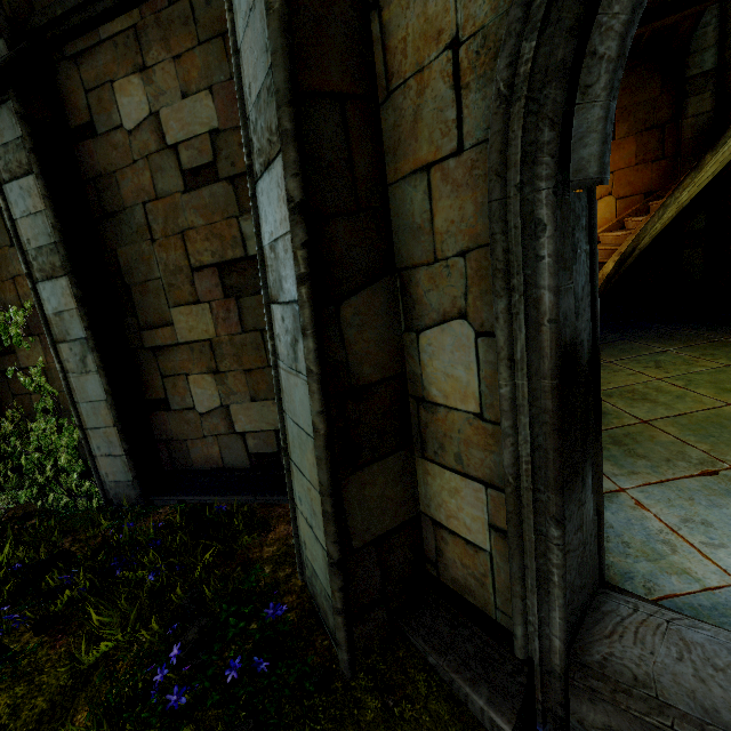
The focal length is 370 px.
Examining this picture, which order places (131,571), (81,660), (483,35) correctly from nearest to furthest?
1. (483,35)
2. (81,660)
3. (131,571)

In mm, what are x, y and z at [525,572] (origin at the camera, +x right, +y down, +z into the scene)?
(861, 1113, 1962)

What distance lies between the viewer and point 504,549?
6.96ft

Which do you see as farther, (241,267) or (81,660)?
(241,267)

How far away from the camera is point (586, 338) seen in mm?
1924

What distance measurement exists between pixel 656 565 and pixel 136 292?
6073mm

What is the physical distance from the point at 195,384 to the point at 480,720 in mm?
4342

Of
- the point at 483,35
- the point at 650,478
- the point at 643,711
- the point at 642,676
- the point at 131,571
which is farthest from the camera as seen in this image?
the point at 650,478

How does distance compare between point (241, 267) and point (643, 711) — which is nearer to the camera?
point (643, 711)

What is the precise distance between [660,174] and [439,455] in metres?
9.54

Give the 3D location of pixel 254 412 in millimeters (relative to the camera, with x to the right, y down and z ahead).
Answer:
(-1415, 602, 4645)

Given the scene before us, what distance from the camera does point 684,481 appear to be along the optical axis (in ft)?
11.7

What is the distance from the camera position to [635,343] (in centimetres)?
756

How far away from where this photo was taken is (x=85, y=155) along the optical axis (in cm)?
452

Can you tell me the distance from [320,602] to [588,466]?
2.13 metres

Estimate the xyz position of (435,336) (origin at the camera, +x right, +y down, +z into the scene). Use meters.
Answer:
(0.41, -0.17, 2.15)

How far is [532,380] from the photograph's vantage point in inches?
67.1

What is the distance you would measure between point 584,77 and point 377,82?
3.56ft

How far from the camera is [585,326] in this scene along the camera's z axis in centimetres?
190

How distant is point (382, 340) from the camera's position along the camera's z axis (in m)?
2.31

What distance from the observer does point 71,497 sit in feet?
17.6

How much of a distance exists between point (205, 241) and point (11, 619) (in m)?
4.04

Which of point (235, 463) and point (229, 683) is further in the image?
point (235, 463)
